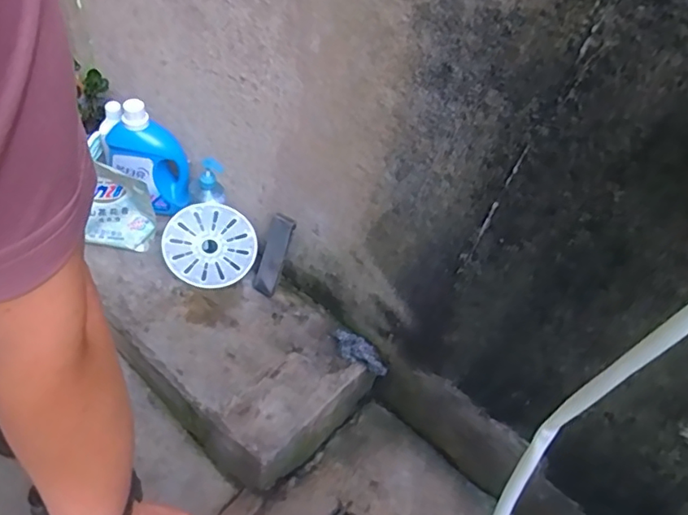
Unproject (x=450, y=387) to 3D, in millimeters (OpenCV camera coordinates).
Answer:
(205, 258, 1114)

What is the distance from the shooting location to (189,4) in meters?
1.01

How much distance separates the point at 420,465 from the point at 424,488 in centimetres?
4.7

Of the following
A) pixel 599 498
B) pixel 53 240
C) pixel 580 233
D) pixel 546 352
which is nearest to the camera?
pixel 53 240

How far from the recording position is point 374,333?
117.4cm

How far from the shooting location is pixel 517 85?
29.48 inches

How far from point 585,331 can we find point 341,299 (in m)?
0.48

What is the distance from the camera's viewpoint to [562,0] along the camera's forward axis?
25.97 inches

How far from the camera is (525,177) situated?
2.629 ft

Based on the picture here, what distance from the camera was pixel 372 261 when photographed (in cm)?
107.8

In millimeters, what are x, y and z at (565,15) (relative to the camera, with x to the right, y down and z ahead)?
(251, -280, 665)

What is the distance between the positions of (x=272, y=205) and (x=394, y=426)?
0.57m

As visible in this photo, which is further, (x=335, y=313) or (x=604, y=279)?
(x=335, y=313)

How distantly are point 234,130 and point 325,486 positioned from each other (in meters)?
0.78

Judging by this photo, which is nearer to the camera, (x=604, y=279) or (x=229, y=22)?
(x=604, y=279)

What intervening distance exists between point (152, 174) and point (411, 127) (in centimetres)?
64.7

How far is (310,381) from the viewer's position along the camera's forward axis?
1.11 meters

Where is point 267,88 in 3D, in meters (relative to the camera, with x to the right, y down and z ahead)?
(-0.146, -0.315, 1.004)

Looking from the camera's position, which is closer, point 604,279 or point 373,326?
point 604,279

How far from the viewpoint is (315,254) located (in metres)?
1.16

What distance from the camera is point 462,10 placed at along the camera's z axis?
72.8 centimetres

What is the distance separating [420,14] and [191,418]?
0.86 m

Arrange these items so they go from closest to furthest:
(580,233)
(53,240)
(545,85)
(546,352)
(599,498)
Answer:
(53,240) → (545,85) → (580,233) → (546,352) → (599,498)
